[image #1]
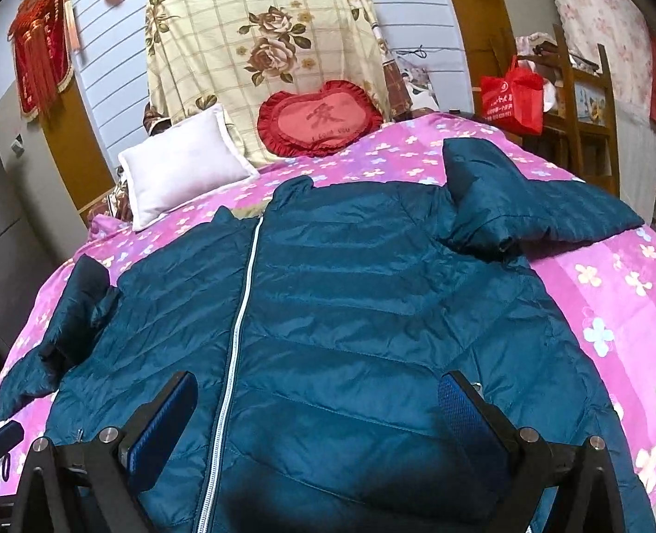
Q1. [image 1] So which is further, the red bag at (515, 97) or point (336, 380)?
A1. the red bag at (515, 97)

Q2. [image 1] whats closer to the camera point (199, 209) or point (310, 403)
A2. point (310, 403)

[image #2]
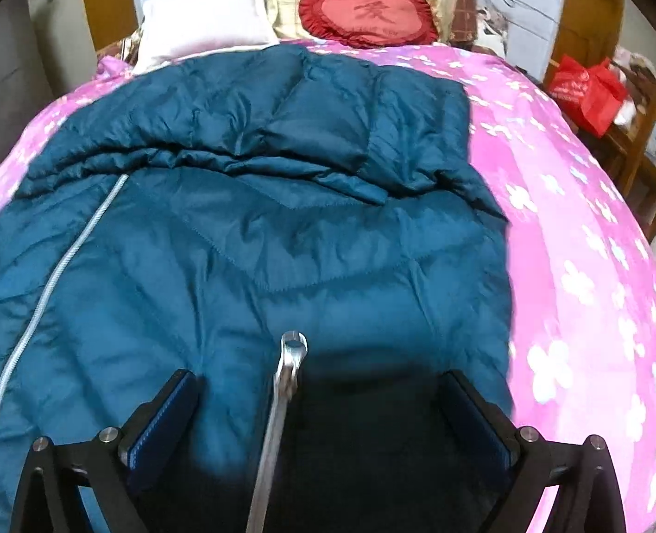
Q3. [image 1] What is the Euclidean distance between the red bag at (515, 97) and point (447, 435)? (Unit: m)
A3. 1.239 metres

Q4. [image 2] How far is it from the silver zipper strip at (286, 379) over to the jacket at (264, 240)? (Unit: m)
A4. 0.075 metres

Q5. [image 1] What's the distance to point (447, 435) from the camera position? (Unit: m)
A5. 0.137 metres

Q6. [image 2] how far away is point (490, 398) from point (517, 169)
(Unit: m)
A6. 0.260 metres

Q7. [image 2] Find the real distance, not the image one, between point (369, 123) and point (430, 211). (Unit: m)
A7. 0.073 metres

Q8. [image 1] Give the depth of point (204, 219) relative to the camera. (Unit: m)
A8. 0.606 metres

